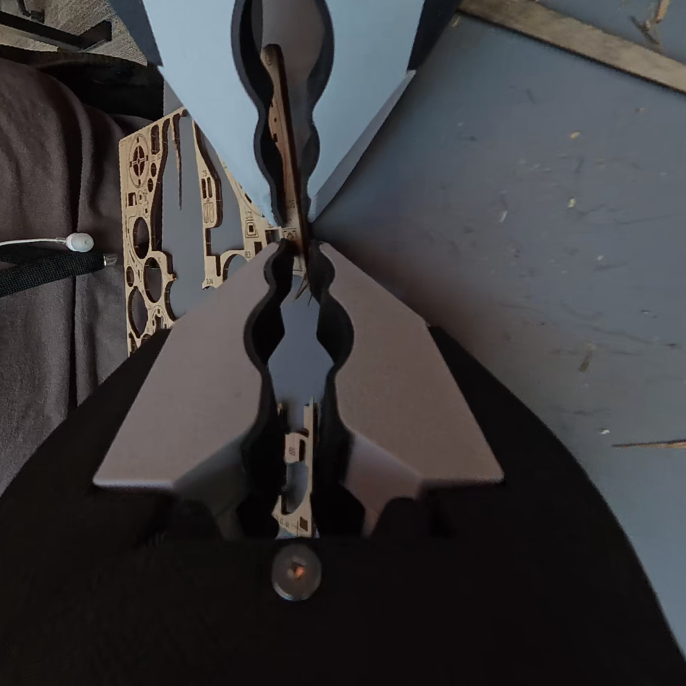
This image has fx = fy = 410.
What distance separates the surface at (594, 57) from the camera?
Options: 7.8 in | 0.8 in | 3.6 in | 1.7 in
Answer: 3.6 in
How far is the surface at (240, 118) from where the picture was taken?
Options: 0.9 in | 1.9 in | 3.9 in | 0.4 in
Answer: 3.9 in
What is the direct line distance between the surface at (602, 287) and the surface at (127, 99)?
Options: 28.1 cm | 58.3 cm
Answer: 58.3 cm
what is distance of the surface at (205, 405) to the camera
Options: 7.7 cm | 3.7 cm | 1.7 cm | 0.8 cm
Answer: 7.7 cm
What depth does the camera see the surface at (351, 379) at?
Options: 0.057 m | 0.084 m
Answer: 0.084 m
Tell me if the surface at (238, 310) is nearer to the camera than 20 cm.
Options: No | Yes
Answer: Yes
